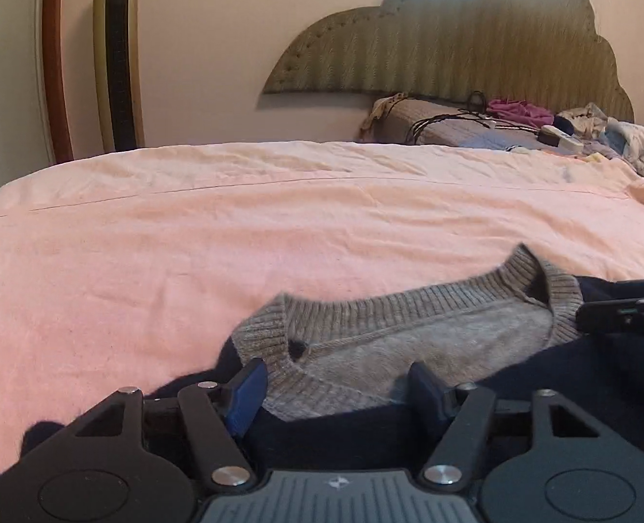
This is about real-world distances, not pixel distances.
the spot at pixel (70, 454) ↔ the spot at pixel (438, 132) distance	94 cm
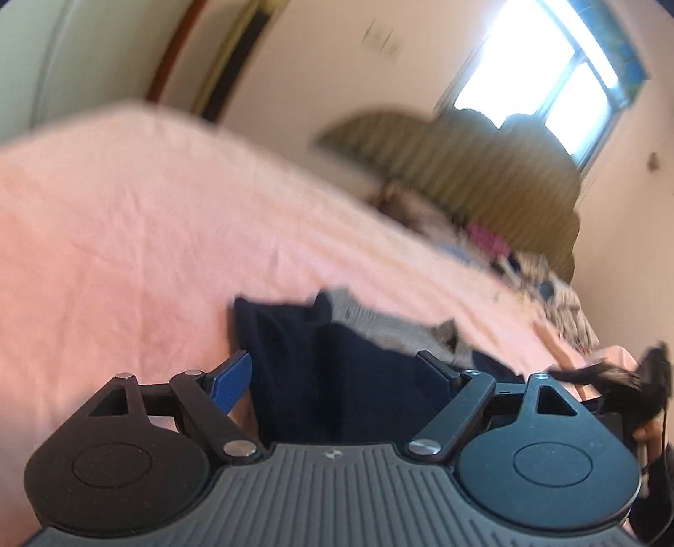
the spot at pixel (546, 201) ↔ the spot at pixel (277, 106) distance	150 cm
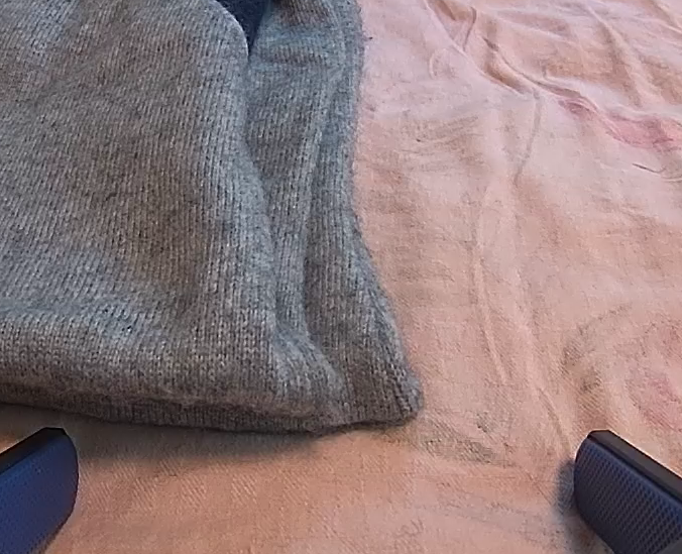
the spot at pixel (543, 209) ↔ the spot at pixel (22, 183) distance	14 cm
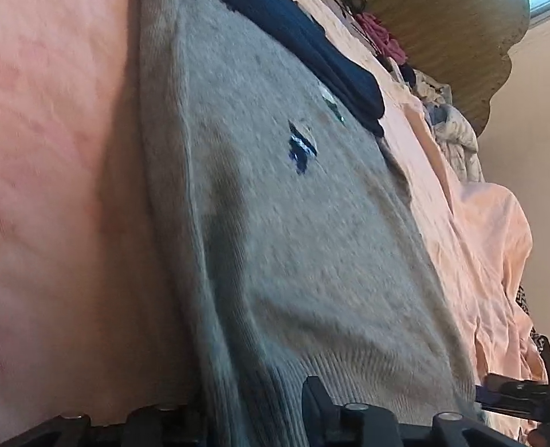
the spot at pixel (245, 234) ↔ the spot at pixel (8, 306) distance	11 cm
